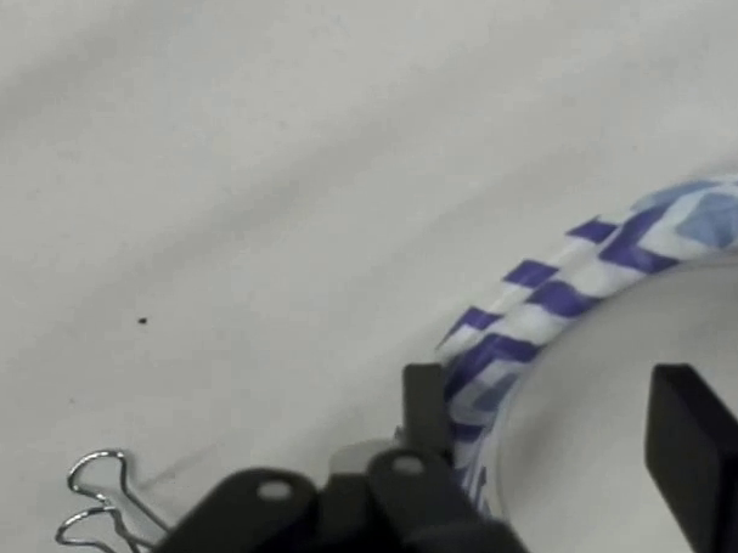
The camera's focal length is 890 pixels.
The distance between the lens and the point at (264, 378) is 8.3 inches.
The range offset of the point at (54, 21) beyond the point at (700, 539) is 1.4 inches.
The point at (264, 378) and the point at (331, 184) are 2.0 inches apart.
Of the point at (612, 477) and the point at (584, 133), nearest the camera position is the point at (584, 133).
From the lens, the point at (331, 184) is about 7.5 inches away.
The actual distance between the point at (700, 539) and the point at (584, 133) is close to 3.5 inches.
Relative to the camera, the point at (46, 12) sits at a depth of 6.8 inches.
